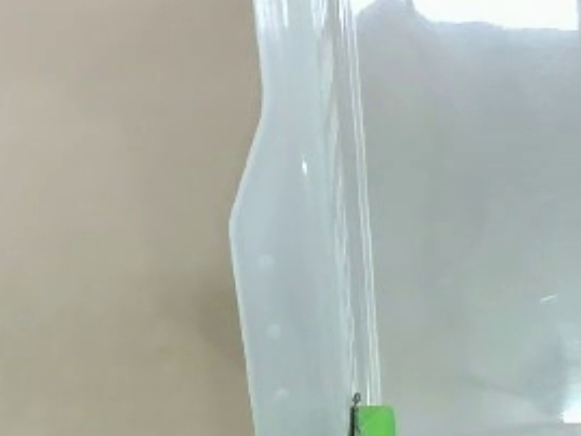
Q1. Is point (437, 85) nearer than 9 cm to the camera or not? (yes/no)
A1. No.

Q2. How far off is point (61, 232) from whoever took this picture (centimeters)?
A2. 21.8

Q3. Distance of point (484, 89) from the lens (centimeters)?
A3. 19.3

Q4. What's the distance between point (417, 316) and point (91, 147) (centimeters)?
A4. 10.1

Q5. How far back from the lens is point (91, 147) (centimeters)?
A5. 20.9

